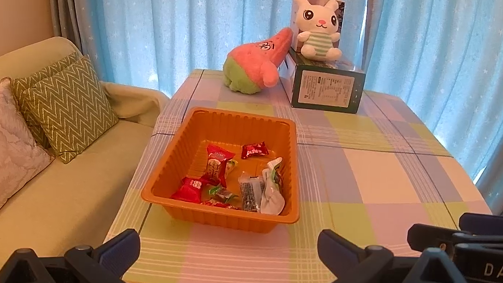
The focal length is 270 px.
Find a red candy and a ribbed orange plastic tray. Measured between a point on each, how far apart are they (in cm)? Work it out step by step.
Red candy: pixel (249, 150), depth ≈ 54.0 cm
Ribbed orange plastic tray: pixel (229, 130), depth ≈ 56.0 cm
Difference in the image plane ≈ 5.9 cm
Depth difference = 56.0 - 54.0 = 2.0 cm
Distance = √(difference in the image plane² + depth difference²) = √(5.9² + 2.0²) = 6.2 cm
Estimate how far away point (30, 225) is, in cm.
73.8
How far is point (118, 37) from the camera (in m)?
1.212
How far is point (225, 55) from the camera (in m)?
1.059
